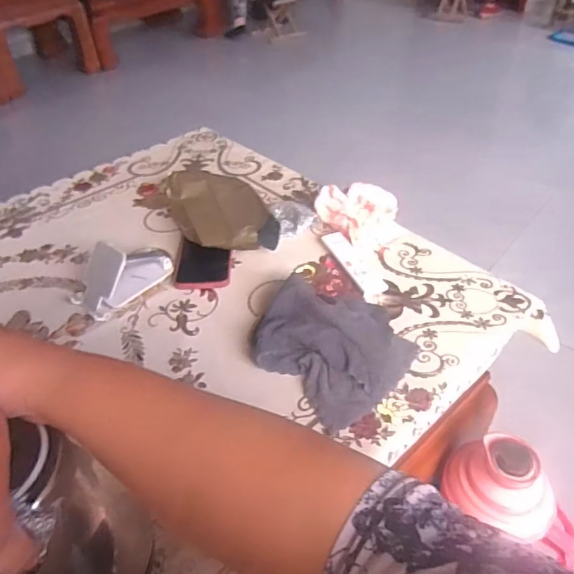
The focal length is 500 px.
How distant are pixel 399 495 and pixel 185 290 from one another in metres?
0.49

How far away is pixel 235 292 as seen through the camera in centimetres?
69.9

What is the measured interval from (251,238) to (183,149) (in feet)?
1.37

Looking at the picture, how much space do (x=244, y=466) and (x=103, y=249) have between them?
18.10 inches

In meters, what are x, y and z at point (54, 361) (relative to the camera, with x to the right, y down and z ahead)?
(-0.148, 0.047, 0.317)

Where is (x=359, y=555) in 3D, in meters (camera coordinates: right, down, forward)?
(0.037, 0.138, 0.258)

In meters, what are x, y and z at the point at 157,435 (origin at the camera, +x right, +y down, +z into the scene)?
(-0.078, 0.089, 0.299)

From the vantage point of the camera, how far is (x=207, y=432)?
29.7 cm

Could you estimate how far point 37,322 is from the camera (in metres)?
0.66

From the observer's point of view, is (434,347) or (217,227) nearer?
(434,347)

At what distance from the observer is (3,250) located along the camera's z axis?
0.78 meters

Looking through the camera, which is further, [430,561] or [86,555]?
[86,555]

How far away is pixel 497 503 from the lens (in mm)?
648

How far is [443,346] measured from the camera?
0.62 meters

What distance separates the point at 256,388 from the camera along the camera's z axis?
0.58 m

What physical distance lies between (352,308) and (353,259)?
116 mm

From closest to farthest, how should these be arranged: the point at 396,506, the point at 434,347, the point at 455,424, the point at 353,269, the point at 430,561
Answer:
the point at 430,561 < the point at 396,506 < the point at 434,347 < the point at 353,269 < the point at 455,424

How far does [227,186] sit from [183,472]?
1.887ft

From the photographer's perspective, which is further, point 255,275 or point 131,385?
point 255,275

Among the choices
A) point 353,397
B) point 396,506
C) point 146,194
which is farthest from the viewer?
point 146,194

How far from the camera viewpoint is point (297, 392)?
575 mm

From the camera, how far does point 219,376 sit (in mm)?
593
